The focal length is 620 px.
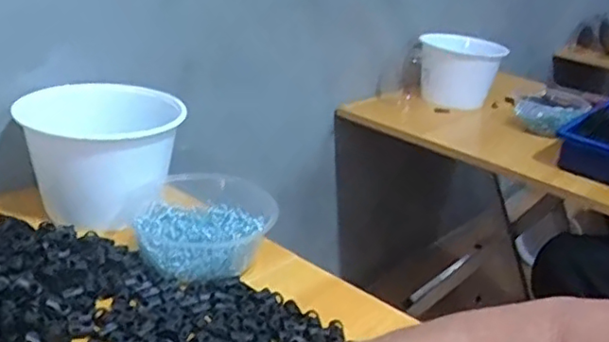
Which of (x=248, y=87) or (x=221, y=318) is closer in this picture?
(x=221, y=318)

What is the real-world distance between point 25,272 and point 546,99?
3.274 ft

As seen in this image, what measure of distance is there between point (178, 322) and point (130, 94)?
278 millimetres

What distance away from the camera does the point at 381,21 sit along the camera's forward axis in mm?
1108

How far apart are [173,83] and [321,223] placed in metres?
0.450

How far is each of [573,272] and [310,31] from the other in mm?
550

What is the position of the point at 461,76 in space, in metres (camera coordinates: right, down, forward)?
(0.298, -0.181, 1.177)

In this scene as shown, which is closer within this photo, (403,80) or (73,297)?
(73,297)

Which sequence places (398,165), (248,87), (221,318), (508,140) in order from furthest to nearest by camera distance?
(398,165), (508,140), (248,87), (221,318)

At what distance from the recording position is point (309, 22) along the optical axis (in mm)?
983

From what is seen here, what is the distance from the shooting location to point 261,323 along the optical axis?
1.663 ft

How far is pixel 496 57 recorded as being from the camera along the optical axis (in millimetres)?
1147

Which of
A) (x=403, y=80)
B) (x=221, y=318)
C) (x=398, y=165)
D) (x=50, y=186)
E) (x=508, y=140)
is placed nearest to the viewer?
(x=221, y=318)

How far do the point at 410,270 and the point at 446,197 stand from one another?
11.85 inches

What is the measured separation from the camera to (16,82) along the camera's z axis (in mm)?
661

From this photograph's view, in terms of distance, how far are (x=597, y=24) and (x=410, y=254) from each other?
949 millimetres

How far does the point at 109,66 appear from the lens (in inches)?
29.06

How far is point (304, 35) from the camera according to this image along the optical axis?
972mm

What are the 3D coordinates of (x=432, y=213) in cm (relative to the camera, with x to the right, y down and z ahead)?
(32.4, 10.9, 156.3)

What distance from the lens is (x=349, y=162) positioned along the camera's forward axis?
1532 mm

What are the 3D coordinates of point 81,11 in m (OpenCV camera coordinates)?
(-0.249, -0.178, 0.692)

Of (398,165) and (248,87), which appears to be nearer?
(248,87)

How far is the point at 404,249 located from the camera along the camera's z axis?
5.495 ft
